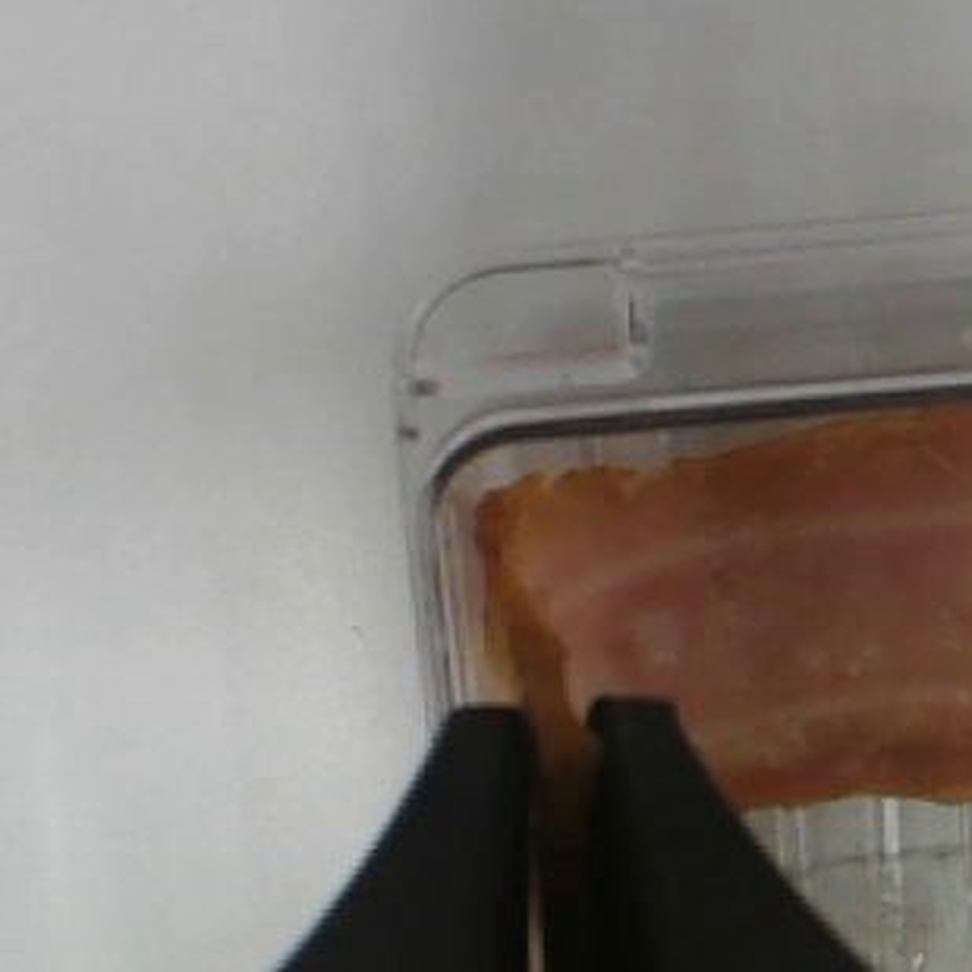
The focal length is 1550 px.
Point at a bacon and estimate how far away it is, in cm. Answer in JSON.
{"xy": [879, 602], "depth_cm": 17.7}
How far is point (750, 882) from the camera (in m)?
0.090
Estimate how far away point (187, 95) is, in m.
0.167
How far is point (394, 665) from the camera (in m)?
0.184
